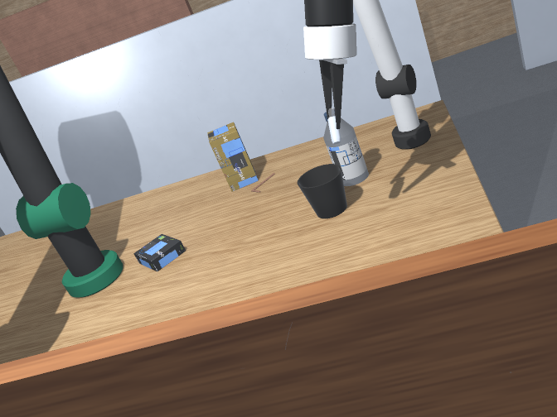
**Question:** Depth of point (499, 412) from the viewer (millimeters)? No need to be exact.
**Answer:** approximately 345 mm

**Question:** Relative to the camera, is the box at (159, 252) nearer than the plug at (333, 127)? (yes/no)
**Answer:** no

**Question:** Tell me the distance from the viewpoint to the bottle at (346, 154). Measure in millimeters. No need to be exact.
**Answer:** approximately 1178 mm

